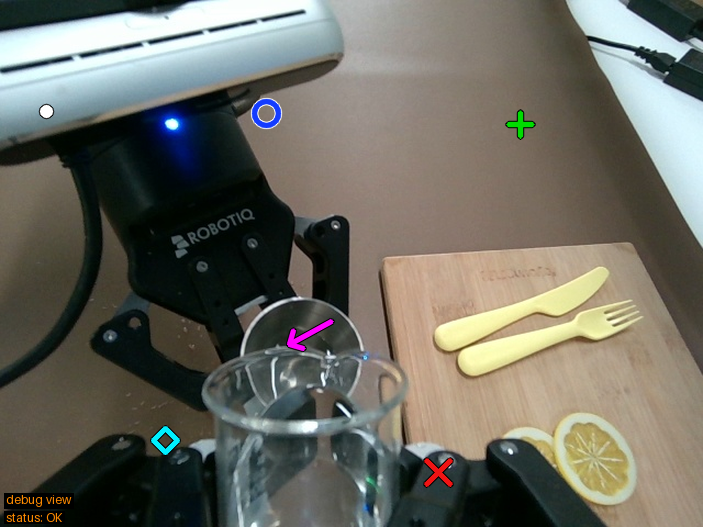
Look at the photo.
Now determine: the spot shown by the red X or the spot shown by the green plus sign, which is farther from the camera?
the spot shown by the green plus sign
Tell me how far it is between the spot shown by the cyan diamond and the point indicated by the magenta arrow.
about 7.2 inches
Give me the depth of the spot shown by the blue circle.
about 19.4 inches
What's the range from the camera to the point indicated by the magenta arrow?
about 7.7 inches
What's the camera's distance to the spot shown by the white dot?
about 4.4 inches
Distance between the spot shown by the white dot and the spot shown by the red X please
about 5.5 inches
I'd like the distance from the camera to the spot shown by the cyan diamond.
about 12.1 inches
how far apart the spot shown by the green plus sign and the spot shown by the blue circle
about 11.8 inches
